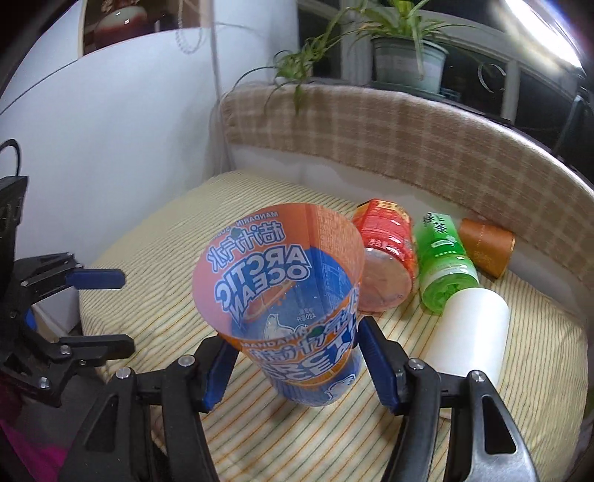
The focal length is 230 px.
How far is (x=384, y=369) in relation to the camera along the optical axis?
75 millimetres

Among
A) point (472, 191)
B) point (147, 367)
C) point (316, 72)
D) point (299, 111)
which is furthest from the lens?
point (316, 72)

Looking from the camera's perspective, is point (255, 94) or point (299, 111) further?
point (255, 94)

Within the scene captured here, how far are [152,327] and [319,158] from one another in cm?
37.2

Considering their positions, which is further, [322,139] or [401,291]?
[322,139]

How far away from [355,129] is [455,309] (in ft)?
0.933

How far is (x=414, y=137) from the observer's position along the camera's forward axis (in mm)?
254

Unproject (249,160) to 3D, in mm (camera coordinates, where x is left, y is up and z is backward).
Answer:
(116, 229, -500)

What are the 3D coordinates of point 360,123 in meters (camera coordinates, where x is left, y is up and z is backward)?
(-0.093, 0.200, -0.292)

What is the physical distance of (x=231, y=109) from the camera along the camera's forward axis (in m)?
0.428

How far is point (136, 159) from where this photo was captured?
1.156 ft

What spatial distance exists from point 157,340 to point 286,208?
20.8 centimetres

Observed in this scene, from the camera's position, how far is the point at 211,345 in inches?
3.40

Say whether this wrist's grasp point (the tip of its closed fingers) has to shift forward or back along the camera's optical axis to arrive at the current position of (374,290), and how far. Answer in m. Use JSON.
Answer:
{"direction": "forward", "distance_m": 0.068}

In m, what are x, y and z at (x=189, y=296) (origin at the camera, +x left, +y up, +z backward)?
(0.128, -0.047, -0.245)

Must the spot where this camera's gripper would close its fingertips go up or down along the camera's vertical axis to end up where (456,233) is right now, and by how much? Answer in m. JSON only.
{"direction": "up", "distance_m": 0.065}

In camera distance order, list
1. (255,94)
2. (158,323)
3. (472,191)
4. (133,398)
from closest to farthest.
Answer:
(133,398) < (158,323) < (472,191) < (255,94)

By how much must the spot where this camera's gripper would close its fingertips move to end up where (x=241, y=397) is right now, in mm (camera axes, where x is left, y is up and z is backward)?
(50, -83, -34)

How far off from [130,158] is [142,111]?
10.2cm

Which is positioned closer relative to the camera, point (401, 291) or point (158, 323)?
point (401, 291)

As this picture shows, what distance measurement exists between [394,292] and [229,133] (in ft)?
1.653

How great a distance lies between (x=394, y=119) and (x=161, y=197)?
1.612ft

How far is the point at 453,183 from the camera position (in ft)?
0.836

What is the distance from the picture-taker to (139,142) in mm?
340

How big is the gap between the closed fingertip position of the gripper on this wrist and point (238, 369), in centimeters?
10.1

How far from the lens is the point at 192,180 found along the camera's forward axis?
1.626 feet

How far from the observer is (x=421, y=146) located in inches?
10.06
